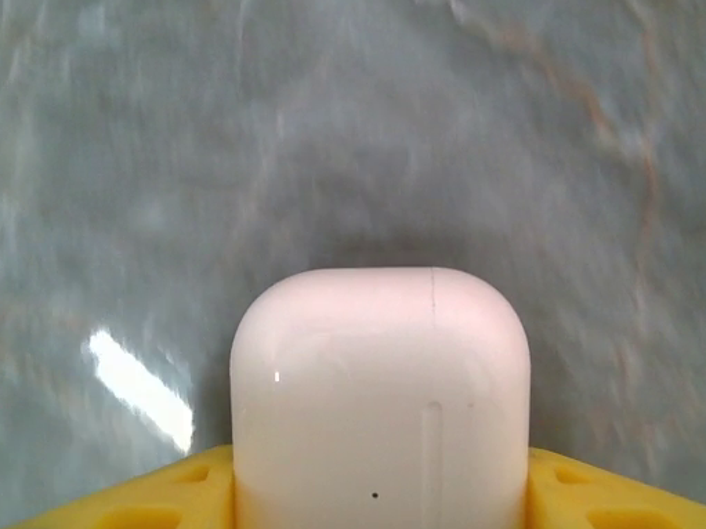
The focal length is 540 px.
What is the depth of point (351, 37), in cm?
9.1
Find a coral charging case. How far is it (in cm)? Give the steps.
Pixel: (380, 380)
Edge pixels: (234, 437), (527, 437)
Apparent span = 527 − 234 = 293 px
Physical span ≈ 4.2 cm
Depth = focal length × physical span / apparent span = 540 × 4.2 / 293 = 7.7 cm
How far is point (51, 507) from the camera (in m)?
0.101
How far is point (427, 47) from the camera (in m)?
0.091
